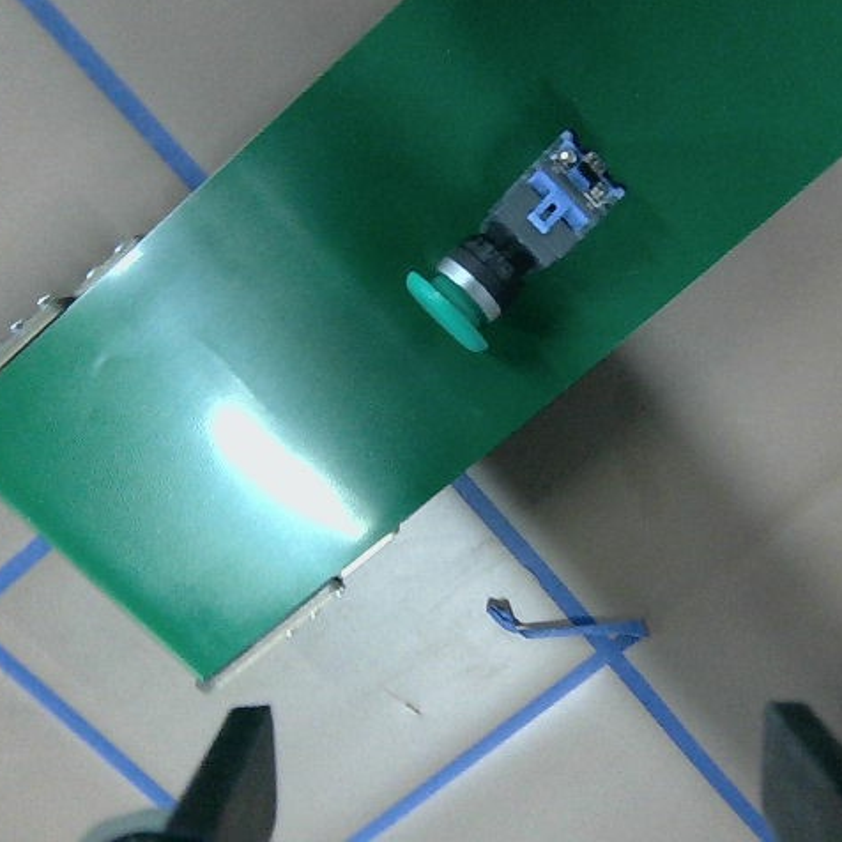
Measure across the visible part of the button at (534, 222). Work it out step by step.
Actual size ≈ 8.7 cm
Endpoints: (436, 321), (600, 157)
Size in pixels = √((600 - 436)² + (321 - 157)²) = 232 px
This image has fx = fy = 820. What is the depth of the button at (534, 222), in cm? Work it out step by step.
Depth = focal length × actual size / size in pixels = 820 × 8.7 / 232 = 30.7 cm
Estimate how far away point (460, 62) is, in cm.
29.9
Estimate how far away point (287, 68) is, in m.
0.362
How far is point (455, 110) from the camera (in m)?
0.303
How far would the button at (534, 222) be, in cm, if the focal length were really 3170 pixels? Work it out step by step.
Depth = focal length × actual size / size in pixels = 3170 × 8.7 / 232 = 118.9 cm
